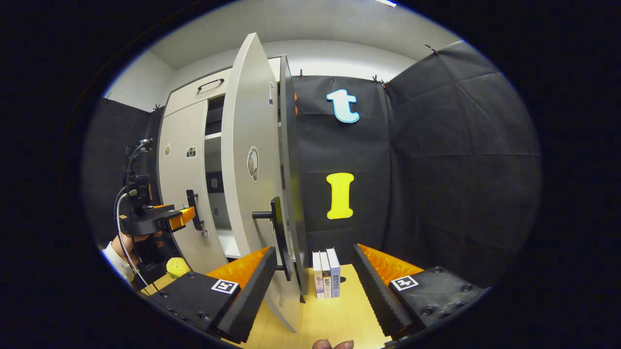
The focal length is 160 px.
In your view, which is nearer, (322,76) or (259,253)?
(259,253)

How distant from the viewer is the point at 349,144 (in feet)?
2.94

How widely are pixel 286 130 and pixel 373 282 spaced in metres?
0.38

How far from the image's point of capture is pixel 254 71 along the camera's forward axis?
0.606 ft

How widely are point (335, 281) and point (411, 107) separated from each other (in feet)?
3.42

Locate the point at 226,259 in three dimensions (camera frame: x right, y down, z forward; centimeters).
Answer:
(-28.6, 30.9, 40.1)

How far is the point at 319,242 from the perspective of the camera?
91.0 centimetres

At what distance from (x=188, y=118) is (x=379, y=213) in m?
1.14

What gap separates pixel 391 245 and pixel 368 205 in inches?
14.75

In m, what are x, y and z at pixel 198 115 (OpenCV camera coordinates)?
(-0.360, -0.227, 0.360)

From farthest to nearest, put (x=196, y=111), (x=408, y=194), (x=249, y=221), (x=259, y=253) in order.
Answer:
1. (x=408, y=194)
2. (x=196, y=111)
3. (x=249, y=221)
4. (x=259, y=253)

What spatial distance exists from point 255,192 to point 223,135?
0.10 meters

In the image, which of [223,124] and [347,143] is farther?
[347,143]

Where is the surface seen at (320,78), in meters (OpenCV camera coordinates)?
(0.062, -0.793, 0.876)

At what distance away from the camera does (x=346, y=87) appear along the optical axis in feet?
2.92

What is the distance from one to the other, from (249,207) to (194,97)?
0.53 m

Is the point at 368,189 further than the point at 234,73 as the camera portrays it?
Yes

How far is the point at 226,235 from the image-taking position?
1.907ft

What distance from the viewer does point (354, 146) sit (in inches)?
35.37

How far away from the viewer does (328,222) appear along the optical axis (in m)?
0.91

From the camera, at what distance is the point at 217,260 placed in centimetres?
38.7

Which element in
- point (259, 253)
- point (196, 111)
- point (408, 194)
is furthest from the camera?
point (408, 194)

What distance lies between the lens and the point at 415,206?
698 mm
